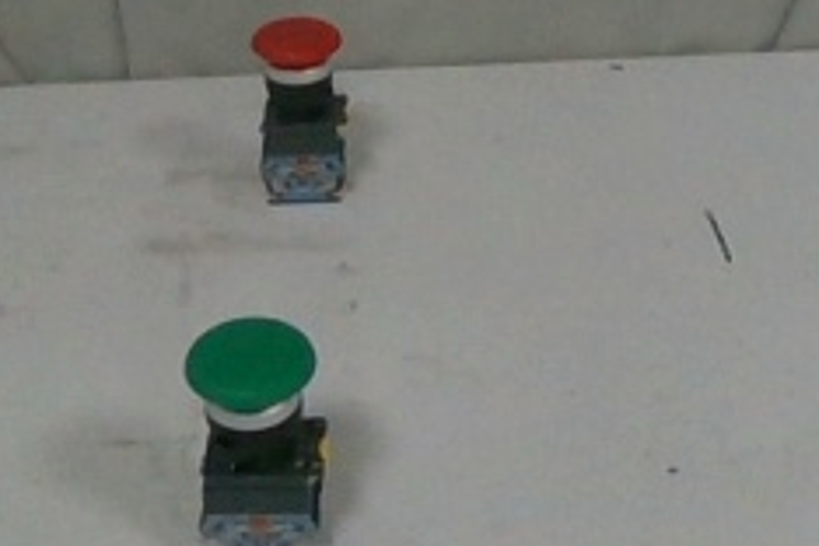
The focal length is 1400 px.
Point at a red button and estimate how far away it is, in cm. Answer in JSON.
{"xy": [295, 47], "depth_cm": 58.2}
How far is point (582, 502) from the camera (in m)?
0.46
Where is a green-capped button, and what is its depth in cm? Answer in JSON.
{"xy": [250, 365], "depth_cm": 40.0}
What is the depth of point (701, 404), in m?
0.49
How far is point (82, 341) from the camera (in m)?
0.54
